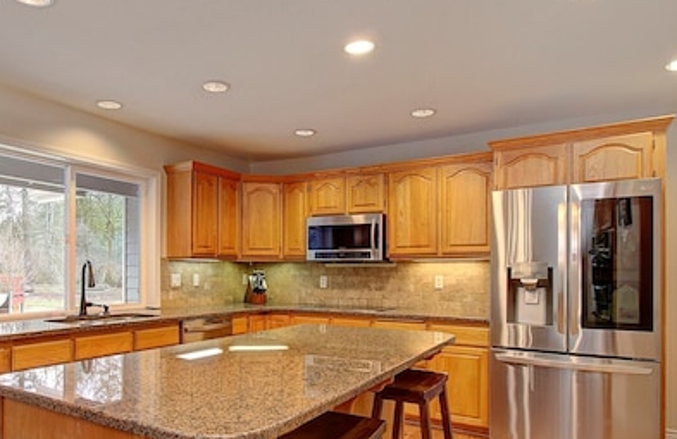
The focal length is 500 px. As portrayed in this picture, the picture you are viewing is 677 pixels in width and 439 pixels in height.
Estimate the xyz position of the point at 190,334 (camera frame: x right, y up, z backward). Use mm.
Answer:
(-1194, -926, -3779)

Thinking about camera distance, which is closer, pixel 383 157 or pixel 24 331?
pixel 24 331

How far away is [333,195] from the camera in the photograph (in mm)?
4953

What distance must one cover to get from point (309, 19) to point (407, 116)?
176cm

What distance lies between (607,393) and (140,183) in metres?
3.95

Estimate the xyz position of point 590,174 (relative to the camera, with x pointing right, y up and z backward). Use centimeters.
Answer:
(165, 28, -362)

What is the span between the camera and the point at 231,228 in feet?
16.2

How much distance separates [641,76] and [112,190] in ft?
12.9

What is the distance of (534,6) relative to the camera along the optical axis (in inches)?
98.8

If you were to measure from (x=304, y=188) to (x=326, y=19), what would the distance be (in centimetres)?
267

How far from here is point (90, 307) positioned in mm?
3629

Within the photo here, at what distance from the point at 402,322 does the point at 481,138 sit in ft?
5.83

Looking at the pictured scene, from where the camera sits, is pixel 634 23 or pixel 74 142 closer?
pixel 634 23

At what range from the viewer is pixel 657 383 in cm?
331

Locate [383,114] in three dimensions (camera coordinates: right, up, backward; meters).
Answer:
(0.32, 0.81, -4.06)

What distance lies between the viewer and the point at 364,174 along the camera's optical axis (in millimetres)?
4813

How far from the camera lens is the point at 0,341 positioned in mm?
2380

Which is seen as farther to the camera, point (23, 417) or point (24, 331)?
point (24, 331)

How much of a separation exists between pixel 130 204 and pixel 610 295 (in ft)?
12.4

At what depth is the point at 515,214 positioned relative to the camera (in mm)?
3723

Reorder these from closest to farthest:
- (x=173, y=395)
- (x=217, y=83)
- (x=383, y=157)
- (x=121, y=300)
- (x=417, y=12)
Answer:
(x=173, y=395) → (x=417, y=12) → (x=217, y=83) → (x=121, y=300) → (x=383, y=157)

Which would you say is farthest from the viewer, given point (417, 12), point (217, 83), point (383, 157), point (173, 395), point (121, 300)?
point (383, 157)

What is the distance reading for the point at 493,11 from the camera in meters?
2.53
